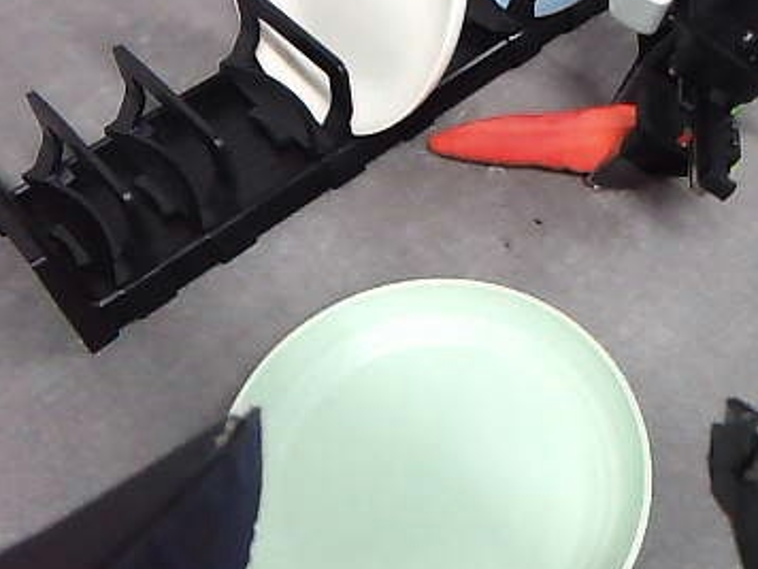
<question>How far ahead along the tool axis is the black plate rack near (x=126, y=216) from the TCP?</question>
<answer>Close to 15.0 in.</answer>
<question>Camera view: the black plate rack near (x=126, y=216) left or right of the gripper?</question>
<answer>I'd say left.</answer>
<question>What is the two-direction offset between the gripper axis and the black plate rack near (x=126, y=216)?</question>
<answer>The gripper should go 7.8 in left and 3.9 in down.</answer>
